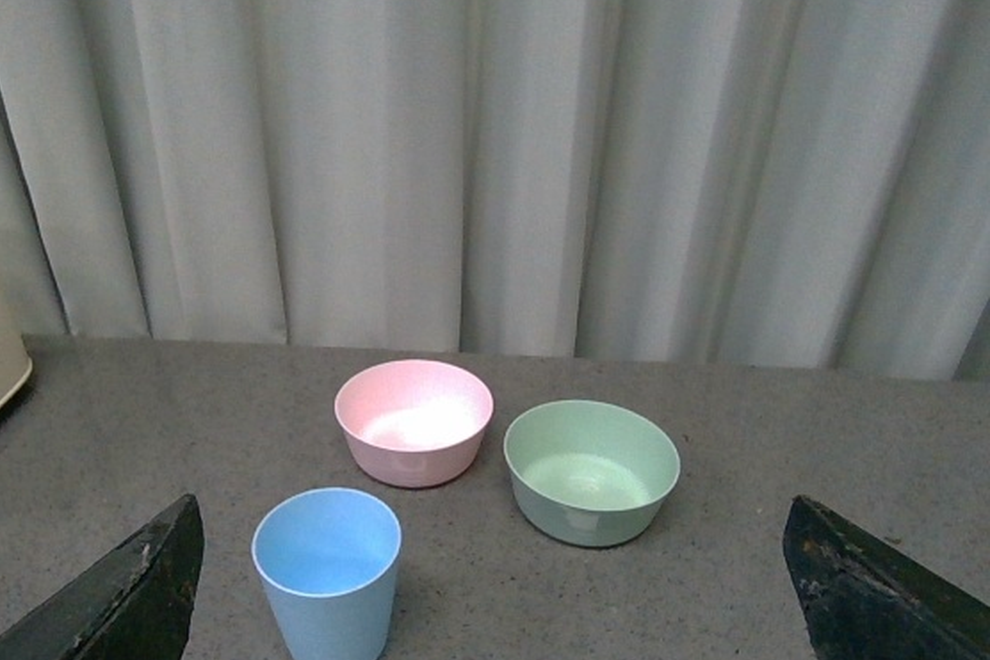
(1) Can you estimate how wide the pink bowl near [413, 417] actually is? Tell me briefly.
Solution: In reality, the pink bowl near [413, 417] is 112 millimeters wide.
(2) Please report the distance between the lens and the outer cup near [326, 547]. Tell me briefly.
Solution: The camera is separated from the outer cup near [326, 547] by 411 millimeters.
